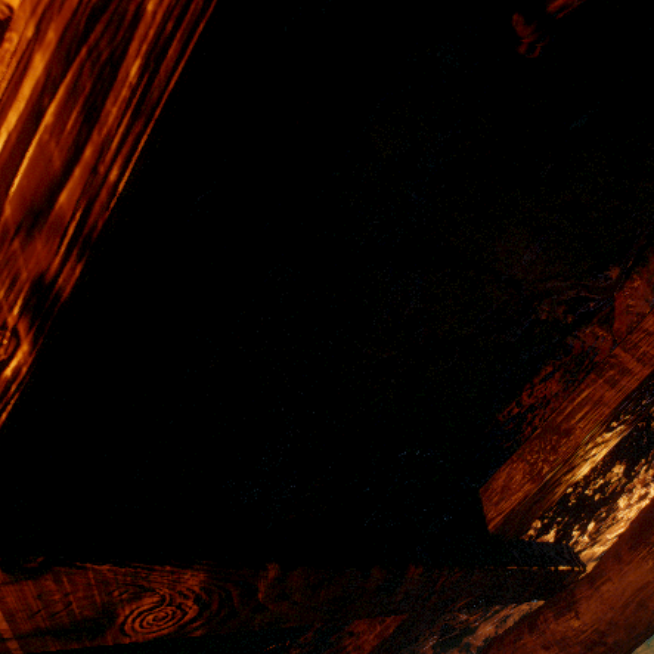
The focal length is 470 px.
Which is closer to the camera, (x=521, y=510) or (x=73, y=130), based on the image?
(x=73, y=130)

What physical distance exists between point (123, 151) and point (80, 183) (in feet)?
0.21

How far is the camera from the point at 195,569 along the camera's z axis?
1007 mm

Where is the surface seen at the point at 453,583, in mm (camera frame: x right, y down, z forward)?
(475, 956, 1663)

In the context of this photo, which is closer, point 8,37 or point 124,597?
point 8,37

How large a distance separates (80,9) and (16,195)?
0.21 meters

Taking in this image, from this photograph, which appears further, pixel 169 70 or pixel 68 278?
pixel 68 278

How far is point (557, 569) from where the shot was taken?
2111 mm

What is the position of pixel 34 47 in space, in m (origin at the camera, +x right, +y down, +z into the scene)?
(-0.29, -0.28, 0.52)

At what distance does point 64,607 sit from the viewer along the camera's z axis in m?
0.91

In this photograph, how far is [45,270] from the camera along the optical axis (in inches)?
25.0

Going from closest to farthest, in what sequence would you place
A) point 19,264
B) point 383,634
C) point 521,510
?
point 19,264
point 521,510
point 383,634

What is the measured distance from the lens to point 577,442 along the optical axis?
67.6 inches

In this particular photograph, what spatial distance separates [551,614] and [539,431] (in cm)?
94

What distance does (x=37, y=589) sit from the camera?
0.85 meters

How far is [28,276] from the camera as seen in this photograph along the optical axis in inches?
24.9

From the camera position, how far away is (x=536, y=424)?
2.30m

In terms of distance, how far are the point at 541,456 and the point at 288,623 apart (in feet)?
3.69

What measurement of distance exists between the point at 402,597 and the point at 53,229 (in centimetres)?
151

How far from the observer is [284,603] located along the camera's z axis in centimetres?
124

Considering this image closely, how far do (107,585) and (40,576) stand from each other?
13 centimetres

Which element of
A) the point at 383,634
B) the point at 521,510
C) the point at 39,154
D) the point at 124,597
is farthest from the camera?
the point at 383,634

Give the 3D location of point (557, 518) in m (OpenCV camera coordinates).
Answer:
(1.34, 1.12, 2.58)
